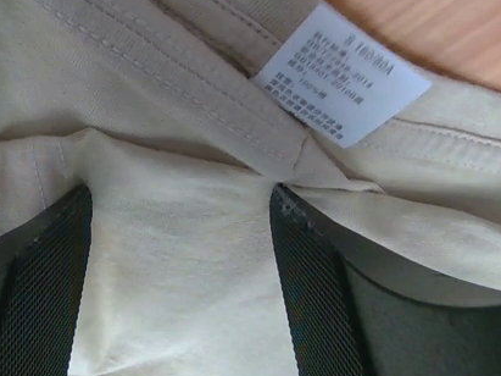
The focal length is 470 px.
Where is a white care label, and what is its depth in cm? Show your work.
Pixel: (343, 79)
Endpoints: (305, 124), (376, 41)
Size in pixels = sqrt((376 - 305)^2 + (124 - 41)^2) = 109 px
Physical size: about 2.7 cm
Depth = focal length * physical size / size in pixels = 470 * 2.7 / 109 = 11.6 cm
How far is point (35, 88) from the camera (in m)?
0.126
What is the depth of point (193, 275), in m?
0.163
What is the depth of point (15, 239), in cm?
10.2
